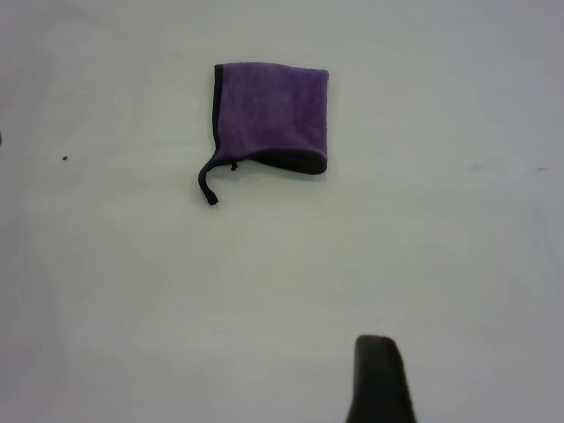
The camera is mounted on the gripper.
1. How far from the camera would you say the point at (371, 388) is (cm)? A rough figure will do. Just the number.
10
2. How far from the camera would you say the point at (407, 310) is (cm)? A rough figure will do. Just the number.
50
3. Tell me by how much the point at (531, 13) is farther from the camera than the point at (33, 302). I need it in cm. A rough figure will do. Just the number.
18
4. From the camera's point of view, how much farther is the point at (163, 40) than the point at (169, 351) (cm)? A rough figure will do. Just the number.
16
